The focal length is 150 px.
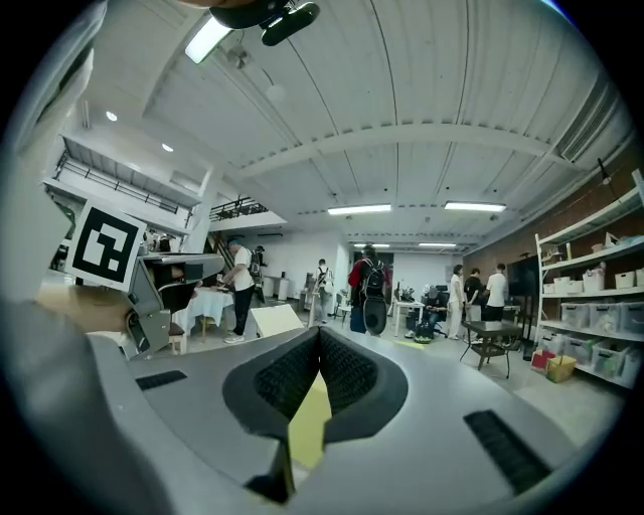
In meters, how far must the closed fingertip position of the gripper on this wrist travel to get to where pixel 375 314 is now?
2.040

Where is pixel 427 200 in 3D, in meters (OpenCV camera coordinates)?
(2.196, -1.142, 2.709)

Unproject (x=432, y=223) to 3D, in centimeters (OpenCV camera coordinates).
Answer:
(306.3, -87.5, 364.8)

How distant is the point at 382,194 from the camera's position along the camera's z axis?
2.854 meters

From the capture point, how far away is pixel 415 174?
2.114 metres

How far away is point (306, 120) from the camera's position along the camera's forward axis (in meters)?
1.495

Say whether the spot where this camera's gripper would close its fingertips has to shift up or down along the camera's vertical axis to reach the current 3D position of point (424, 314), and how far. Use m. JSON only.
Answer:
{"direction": "down", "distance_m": 1.291}

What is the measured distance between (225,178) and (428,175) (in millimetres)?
3575

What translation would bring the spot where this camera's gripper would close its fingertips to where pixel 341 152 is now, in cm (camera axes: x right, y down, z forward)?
(29.2, -156.6, 186.8)

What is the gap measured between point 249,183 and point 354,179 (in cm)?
209.2

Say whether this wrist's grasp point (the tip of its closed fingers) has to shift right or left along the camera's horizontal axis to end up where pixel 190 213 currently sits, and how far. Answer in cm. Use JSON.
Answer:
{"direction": "left", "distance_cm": 200.4}

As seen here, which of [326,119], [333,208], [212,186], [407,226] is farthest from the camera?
[407,226]

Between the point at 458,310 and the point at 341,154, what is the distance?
398.5 centimetres

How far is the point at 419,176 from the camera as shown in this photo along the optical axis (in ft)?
7.002

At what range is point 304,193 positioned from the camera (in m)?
3.226

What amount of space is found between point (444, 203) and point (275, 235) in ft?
18.415

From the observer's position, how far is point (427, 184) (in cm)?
226.3

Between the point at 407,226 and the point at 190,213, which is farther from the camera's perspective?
the point at 407,226

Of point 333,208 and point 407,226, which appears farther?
point 407,226

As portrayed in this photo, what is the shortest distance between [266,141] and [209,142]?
0.996 metres

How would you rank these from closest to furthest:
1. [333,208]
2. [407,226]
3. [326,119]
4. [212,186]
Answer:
[326,119]
[212,186]
[333,208]
[407,226]

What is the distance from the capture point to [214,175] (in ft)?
6.678

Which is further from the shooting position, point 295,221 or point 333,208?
point 295,221

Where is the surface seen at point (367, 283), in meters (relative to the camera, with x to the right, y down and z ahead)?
(0.604, 0.371, 1.946)

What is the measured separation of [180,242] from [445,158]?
4075mm

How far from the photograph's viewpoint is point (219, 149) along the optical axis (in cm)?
194.4

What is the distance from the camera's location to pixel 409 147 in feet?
5.381
